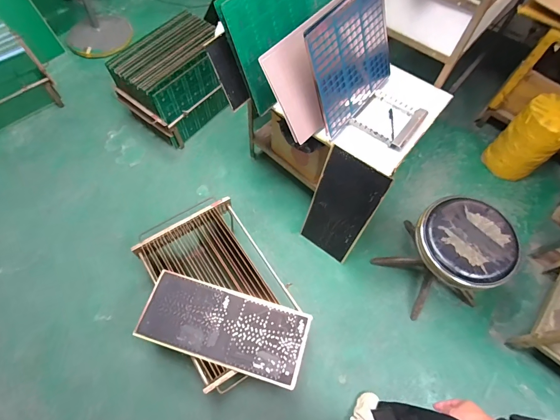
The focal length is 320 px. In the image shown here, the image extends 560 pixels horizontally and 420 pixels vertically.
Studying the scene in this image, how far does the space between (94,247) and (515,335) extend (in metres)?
1.686

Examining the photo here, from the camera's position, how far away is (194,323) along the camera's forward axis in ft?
3.398

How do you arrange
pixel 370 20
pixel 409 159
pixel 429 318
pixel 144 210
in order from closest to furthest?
1. pixel 370 20
2. pixel 429 318
3. pixel 144 210
4. pixel 409 159

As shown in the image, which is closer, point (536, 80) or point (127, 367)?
point (127, 367)

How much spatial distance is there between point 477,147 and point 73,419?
203.6 centimetres

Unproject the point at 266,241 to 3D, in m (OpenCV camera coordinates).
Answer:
(-0.059, 0.139, 1.410)

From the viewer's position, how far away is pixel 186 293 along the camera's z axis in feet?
3.520

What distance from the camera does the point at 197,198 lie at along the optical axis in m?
1.502

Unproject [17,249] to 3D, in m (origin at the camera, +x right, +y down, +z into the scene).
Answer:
(-1.136, 0.173, 1.372)

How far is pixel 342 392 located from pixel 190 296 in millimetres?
638

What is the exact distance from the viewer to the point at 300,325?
1041 millimetres

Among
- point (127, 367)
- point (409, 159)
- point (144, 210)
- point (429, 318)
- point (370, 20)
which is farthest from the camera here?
point (409, 159)

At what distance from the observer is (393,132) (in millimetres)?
1059

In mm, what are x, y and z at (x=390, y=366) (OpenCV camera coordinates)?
(411, 583, 1196)

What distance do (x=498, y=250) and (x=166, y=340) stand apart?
1.083m

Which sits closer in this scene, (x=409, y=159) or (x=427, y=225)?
(x=427, y=225)

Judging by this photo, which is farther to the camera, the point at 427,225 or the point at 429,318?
the point at 429,318

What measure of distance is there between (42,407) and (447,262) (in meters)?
1.443

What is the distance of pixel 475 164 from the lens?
1.583 metres

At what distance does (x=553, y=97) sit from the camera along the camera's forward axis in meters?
1.339

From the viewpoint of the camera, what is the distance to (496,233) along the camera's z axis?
104.1 centimetres

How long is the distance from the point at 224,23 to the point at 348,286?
1013 millimetres

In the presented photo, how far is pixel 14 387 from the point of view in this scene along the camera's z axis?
1.101m
